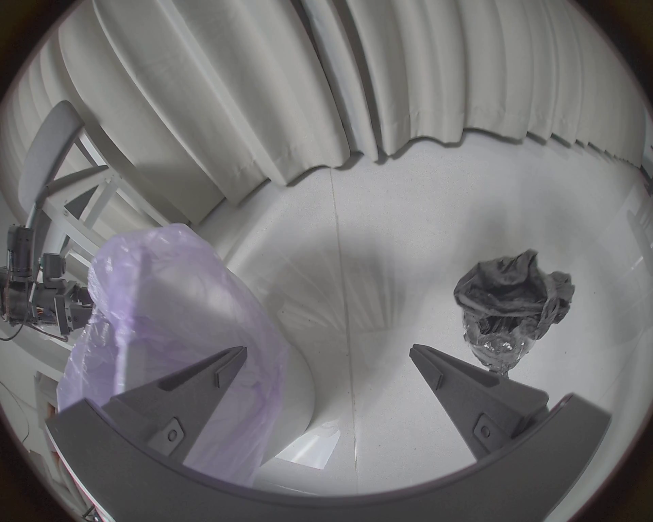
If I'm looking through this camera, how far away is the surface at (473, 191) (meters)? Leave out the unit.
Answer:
0.296
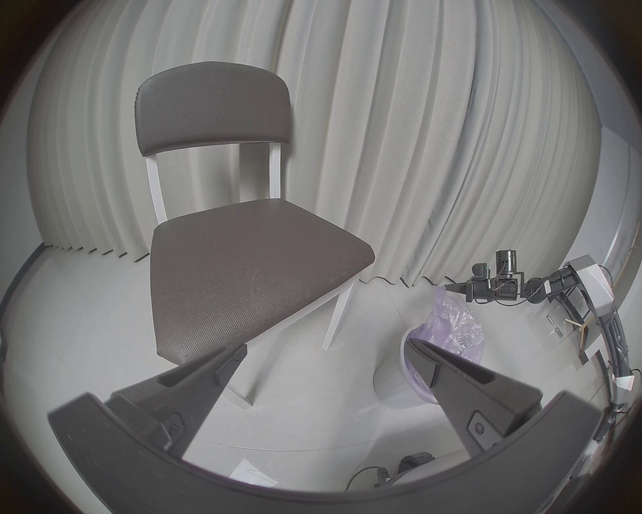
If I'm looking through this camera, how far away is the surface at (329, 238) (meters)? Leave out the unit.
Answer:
0.341
